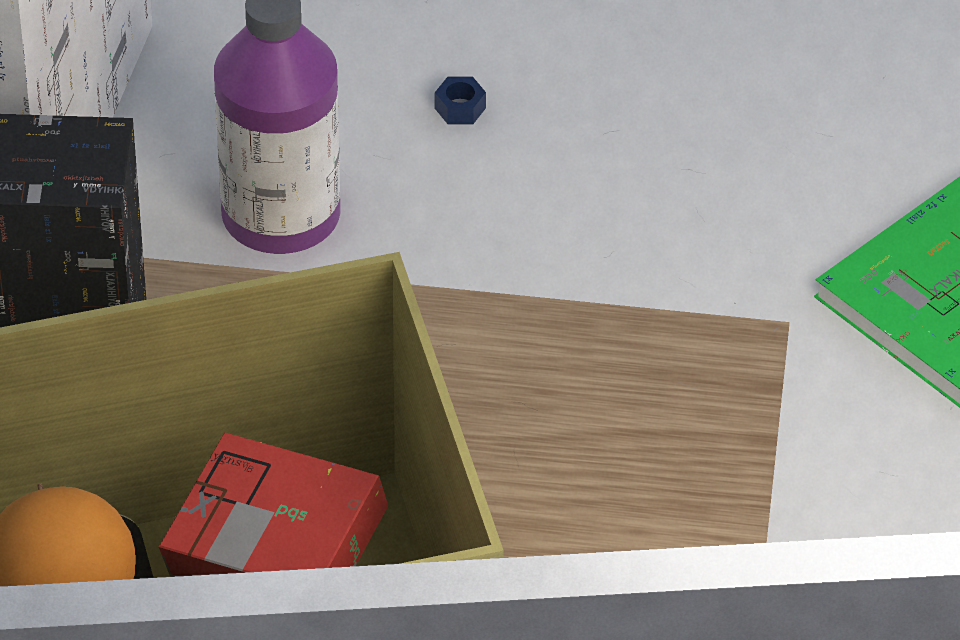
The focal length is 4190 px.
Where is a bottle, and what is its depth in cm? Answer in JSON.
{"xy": [277, 131], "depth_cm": 227.7}
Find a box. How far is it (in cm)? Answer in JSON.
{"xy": [272, 513], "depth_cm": 208.3}
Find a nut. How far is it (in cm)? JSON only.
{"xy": [460, 91], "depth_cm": 242.9}
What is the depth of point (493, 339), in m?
2.307
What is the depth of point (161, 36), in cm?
246.6
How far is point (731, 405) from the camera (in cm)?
227.6
